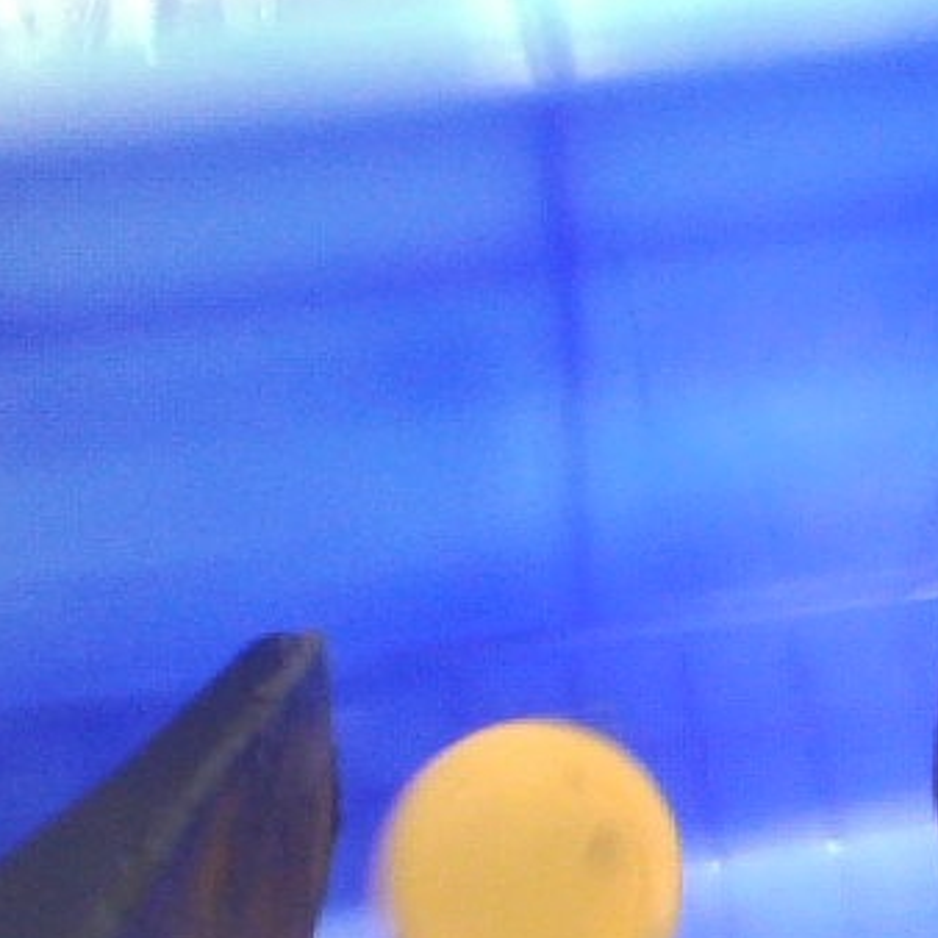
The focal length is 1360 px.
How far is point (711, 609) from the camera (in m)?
0.270
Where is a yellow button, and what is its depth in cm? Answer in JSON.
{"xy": [534, 856], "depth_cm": 18.4}
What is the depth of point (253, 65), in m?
0.142
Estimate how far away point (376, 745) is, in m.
0.265
